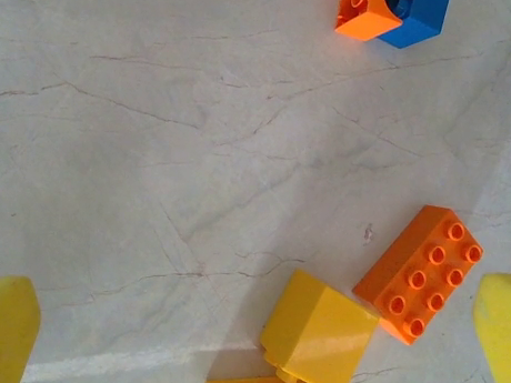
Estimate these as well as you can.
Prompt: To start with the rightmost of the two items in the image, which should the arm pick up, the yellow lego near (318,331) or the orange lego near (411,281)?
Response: the orange lego

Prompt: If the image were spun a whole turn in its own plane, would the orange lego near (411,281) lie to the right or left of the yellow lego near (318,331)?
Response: right

